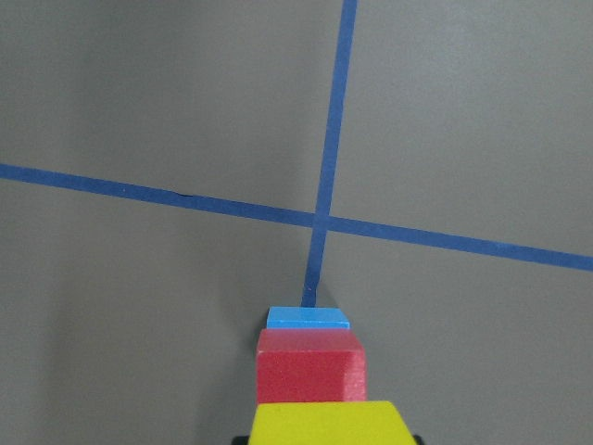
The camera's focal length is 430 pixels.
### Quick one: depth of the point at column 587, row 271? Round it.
12 inches.

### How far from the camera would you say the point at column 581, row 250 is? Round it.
12 inches.

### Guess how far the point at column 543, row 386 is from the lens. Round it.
11 inches.

